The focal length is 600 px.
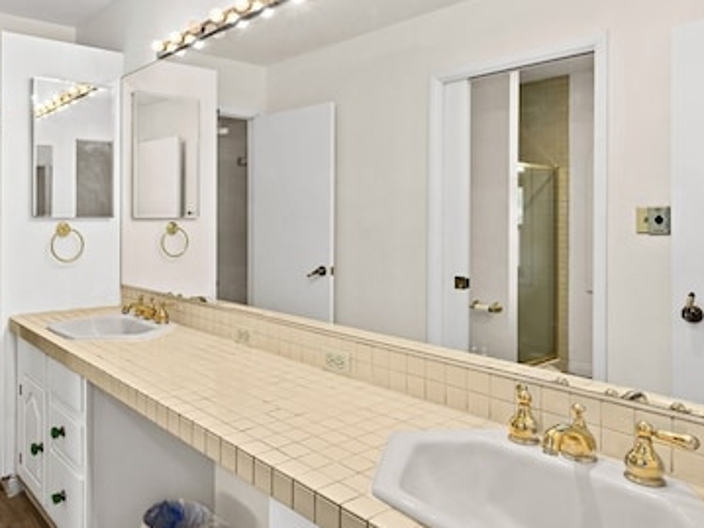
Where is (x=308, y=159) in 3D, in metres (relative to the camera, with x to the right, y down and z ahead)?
(-0.13, -0.31, 1.71)

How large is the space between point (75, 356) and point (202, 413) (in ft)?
2.50

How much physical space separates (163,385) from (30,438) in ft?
4.02

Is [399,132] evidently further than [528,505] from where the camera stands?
Yes

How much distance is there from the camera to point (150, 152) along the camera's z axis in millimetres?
2501

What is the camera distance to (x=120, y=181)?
2759 mm

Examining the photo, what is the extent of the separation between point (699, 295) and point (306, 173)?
1010 millimetres

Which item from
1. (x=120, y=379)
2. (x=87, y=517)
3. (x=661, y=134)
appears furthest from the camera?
(x=87, y=517)

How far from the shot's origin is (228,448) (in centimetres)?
123

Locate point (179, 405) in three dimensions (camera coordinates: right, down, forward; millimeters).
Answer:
(-423, 339, 1439)

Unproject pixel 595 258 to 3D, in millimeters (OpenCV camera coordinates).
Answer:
(463, -16, 1206)

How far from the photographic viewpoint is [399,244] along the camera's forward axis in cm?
154

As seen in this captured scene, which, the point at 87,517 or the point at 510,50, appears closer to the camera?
the point at 510,50

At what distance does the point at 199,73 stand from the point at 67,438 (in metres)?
1.40

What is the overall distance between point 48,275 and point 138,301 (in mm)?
472

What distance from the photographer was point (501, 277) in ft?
4.49

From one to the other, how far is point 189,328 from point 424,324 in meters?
1.15

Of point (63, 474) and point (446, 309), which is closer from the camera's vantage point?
point (446, 309)

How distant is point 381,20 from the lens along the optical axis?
152cm

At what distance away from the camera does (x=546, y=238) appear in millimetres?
1269

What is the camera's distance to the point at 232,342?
2.10m

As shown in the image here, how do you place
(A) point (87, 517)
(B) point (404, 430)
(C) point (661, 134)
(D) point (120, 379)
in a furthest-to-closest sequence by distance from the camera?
(A) point (87, 517) > (D) point (120, 379) > (B) point (404, 430) > (C) point (661, 134)

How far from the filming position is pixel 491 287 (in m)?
1.40
